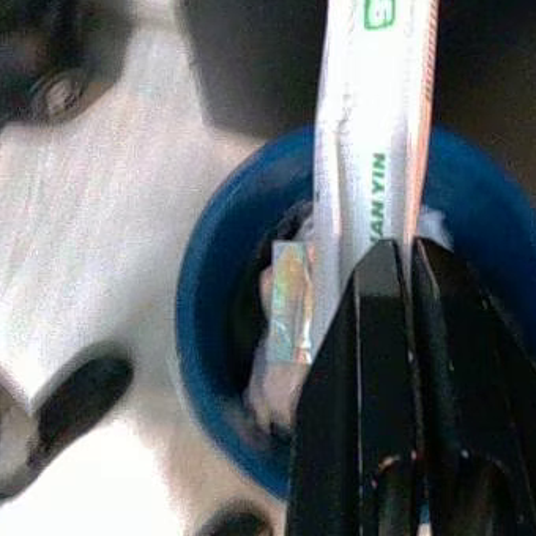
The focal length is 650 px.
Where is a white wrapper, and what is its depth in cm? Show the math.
Pixel: (375, 89)
Edges: (322, 73), (432, 81)
Apparent span = √((432 − 322)² + (81 − 73)²) = 110 px
Actual span ≈ 2.2 cm
Depth = focal length × actual span / apparent span = 650 × 2.2 / 110 = 13.0 cm
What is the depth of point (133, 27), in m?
0.77
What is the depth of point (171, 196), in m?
0.74
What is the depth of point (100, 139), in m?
0.74
